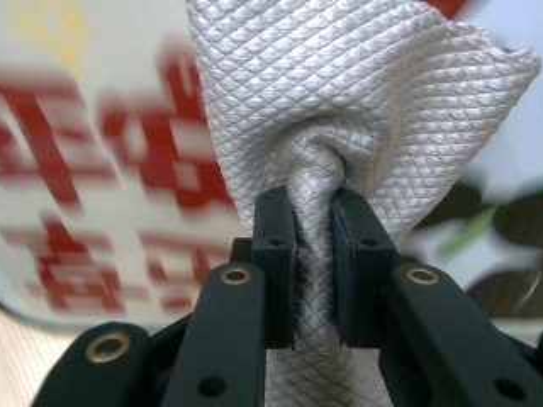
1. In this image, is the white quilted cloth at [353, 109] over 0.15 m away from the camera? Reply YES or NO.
NO
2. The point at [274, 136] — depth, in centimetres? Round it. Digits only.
8
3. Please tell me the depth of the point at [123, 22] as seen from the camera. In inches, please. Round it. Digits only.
4
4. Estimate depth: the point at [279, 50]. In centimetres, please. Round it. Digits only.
7
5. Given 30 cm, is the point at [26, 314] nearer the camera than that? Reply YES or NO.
YES
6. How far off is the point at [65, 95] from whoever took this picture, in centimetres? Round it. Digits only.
10
